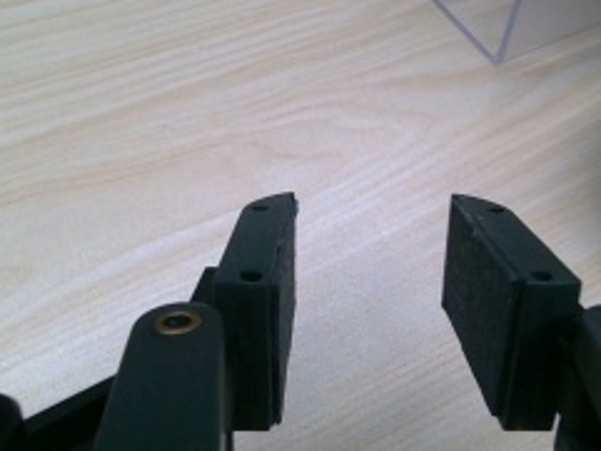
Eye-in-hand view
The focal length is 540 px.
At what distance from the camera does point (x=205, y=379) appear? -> ~6.4 cm.
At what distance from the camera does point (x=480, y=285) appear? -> ~9.2 cm.
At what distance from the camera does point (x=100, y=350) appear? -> ~15.4 cm.
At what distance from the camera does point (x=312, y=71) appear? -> ~21.1 cm.
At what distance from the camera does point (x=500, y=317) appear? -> ~8.3 cm.
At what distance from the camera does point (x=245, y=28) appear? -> ~22.6 cm.
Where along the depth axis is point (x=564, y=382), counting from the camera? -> ~7.7 cm.
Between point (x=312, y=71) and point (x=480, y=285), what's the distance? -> ~14.1 cm.
